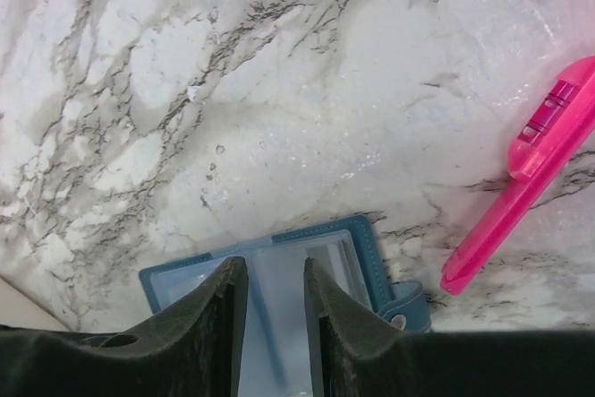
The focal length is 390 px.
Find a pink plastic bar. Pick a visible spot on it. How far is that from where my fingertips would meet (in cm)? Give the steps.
Where the fingertips would meet: pixel (274, 266), depth ≈ 14.9 cm
Pink plastic bar: pixel (550, 153), depth ≈ 13.9 cm
Forward = object depth - fingertip depth = 13.9 - 14.9 = -1.0 cm
Right of the fingertips ≈ 10.1 cm
Down from the fingertips ≈ -4.2 cm
Total distance = sqrt(forward^2 + right^2 + down^2) = sqrt((-1.0)^2 + 10.1^2 + (-4.2)^2) = 11.0 cm
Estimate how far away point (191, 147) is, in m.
0.236
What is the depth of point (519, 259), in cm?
17.4
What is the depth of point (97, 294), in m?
0.309
